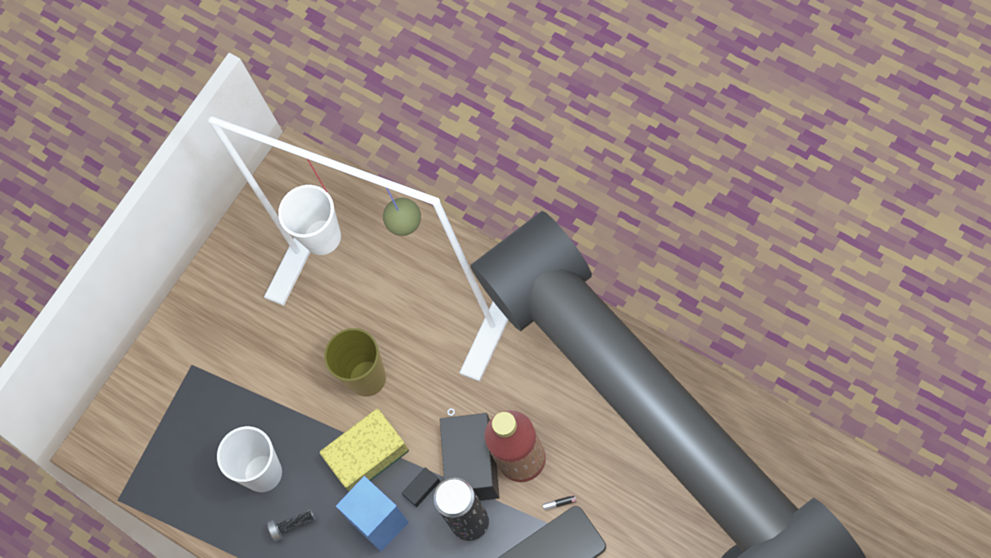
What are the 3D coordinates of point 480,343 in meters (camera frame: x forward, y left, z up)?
(2.894, 0.020, -0.089)

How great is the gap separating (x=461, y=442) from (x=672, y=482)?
11.35 inches

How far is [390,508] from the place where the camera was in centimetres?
274.8

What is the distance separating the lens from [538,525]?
2.799 m

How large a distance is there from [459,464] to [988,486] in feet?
4.063

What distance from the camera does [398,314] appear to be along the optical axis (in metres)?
2.941

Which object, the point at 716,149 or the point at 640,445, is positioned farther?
the point at 716,149

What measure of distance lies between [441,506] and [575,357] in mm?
385

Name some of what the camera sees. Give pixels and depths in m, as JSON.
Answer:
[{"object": "battery", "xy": [559, 502], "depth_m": 2.795}, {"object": "block", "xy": [420, 487], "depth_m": 2.826}]

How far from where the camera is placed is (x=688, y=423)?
2.317 m

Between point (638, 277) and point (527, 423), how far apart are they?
117.1 centimetres

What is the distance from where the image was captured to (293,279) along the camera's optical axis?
2974mm

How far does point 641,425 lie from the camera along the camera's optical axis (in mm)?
2345

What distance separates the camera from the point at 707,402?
2825 mm

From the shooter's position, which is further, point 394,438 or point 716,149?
point 716,149

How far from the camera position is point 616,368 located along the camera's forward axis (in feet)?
7.761

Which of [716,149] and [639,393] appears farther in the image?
[716,149]

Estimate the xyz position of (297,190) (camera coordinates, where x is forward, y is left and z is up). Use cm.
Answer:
(266.3, 25.3, 11.4)
